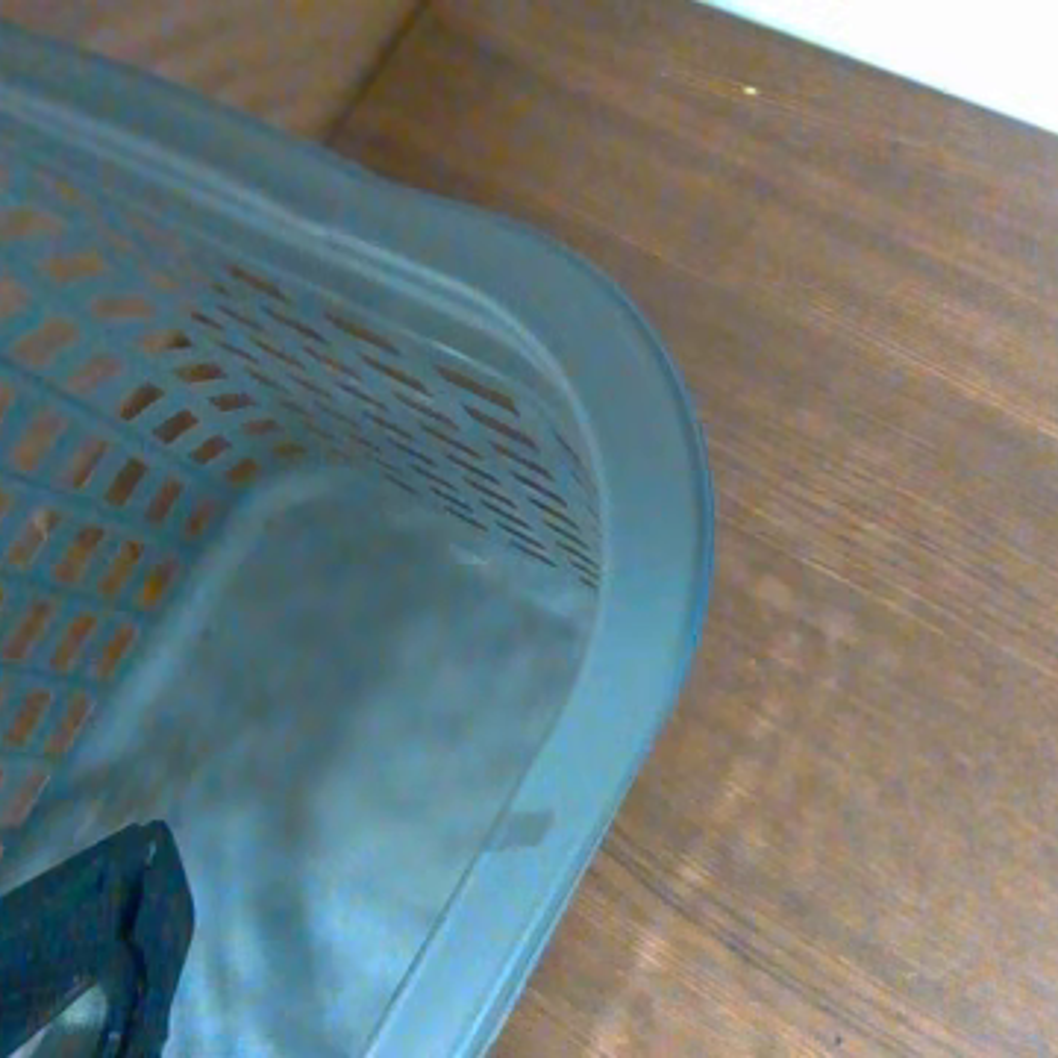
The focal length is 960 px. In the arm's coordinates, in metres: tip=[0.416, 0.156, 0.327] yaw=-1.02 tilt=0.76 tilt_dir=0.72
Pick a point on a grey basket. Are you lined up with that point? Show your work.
Grey basket: pixel (89, 312)
Going straight down, the gripper lands at: (782, 826)
Error right in the picture ~ -0.241 m
Error up in the picture ~ 0.179 m
Picture right, in the arm's axes = (cos(yaw), sin(yaw)) = (cos(-1.02), sin(-1.02)) = (0.523, -0.852)
Picture up, in the arm's axes = (-sin(yaw), cos(yaw)) = (0.852, 0.523)
Move = error right * picture right + error up * picture up = -0.241 * (0.523, -0.852) + 0.179 * (0.852, 0.523) = (0.026, 0.299) m
Target = tip + move = (0.416, 0.156) + (0.026, 0.299) = (0.442, 0.455) m
Length of the move = sqrt(0.026**2 + 0.299**2) = 0.300 m
Lined up (within 0.02 m)? 0.300 >= 0.02, so no
